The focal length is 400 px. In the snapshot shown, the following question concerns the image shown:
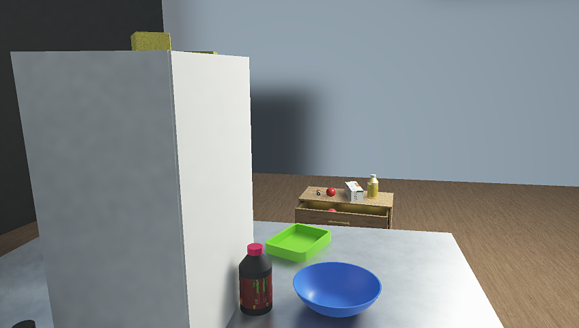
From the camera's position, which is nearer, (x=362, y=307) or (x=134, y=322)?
(x=134, y=322)

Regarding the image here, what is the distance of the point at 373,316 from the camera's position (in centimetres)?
77.2

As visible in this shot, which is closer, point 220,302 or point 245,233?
point 220,302

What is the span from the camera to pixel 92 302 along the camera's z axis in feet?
1.970

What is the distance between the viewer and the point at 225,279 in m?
0.730

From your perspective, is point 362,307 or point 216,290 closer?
point 216,290

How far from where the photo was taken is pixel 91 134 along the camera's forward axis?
0.535m

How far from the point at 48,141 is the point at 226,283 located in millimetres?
376

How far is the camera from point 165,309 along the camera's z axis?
57.9cm

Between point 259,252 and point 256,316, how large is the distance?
0.125 m

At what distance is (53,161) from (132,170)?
11.9 cm

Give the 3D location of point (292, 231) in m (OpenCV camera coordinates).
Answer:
(0.009, 0.194, 1.146)

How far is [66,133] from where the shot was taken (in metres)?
0.542

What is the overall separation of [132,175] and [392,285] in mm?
610

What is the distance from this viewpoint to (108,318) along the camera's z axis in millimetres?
602

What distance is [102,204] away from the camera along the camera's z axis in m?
0.557

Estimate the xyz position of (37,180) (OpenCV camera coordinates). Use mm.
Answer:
(-356, 23, 568)
